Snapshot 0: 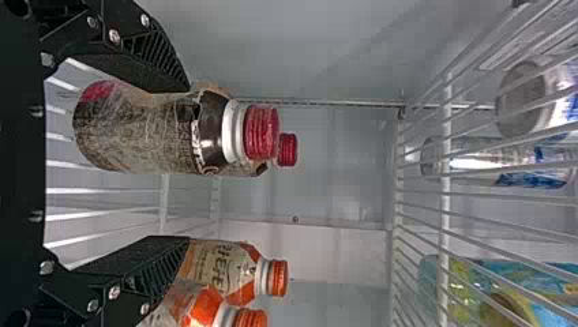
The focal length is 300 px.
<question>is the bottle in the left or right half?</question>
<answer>left</answer>
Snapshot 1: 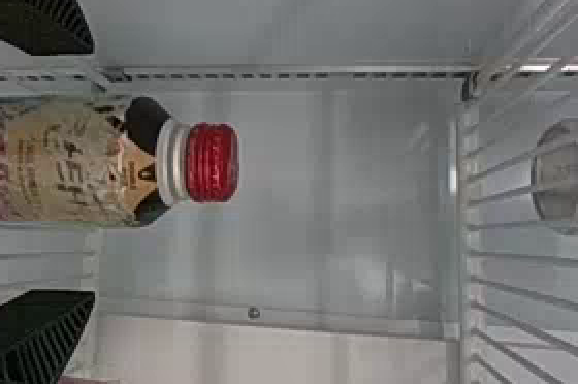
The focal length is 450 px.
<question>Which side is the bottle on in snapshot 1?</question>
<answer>left</answer>
